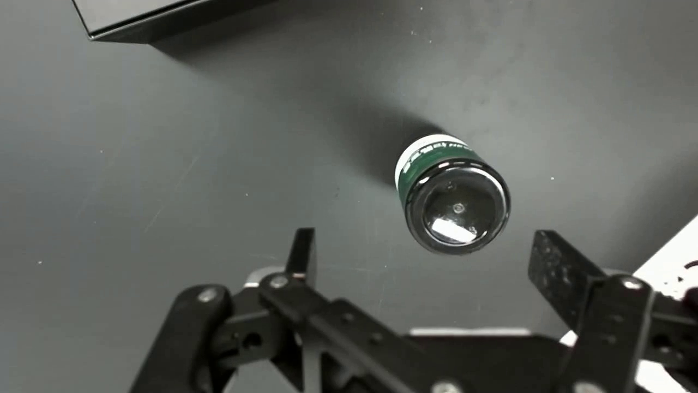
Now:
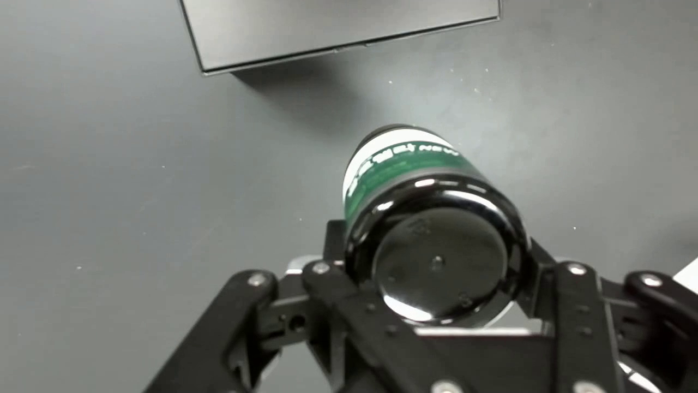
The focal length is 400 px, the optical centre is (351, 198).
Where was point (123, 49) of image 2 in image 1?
[44, 35]
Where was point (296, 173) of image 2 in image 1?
[236, 145]
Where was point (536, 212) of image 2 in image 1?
[505, 164]
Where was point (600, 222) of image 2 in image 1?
[582, 169]
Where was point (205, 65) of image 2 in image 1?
[90, 28]
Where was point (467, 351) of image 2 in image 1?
on the gripper
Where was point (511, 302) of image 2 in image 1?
moved
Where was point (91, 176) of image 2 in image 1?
[37, 168]
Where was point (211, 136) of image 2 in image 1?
[143, 115]
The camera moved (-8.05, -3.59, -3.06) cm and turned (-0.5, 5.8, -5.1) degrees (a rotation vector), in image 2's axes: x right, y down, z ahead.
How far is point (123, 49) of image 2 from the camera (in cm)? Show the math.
Same point in image 1: (44, 35)
Lens distortion: small
Without the rotation = (44, 35) rotated by (0.5, -5.8, 5.1) degrees = (-9, -15)
Shift in x = -9 - 123 = -132 px
Pixels from centre = -9 - 351 = -360 px
Depth = (focal length * move right - pixels from centre * move ahead) / shift = (400 * (-8.05) - (-360) * (-3.06)) / (-132) = (-3220 - 1101.6) / (-132) = -4321.6 / (-132) = 32.7 cm
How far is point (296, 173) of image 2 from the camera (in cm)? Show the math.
Same point in image 1: (236, 145)
Lens distortion: small
Without the rotation = (236, 145) rotated by (0.5, -5.8, 5.1) degrees = (196, 127)
Shift in x = 196 - 296 = -100 px
Pixels from centre = 196 - 351 = -155 px
Depth = (focal length * move right - pixels from centre * move ahead) / shift = (400 * (-8.05) - (-155) * (-3.06)) / (-100) = (-3220 - 474.3) / (-100) = -3694.3 / (-100) = 36.9 cm
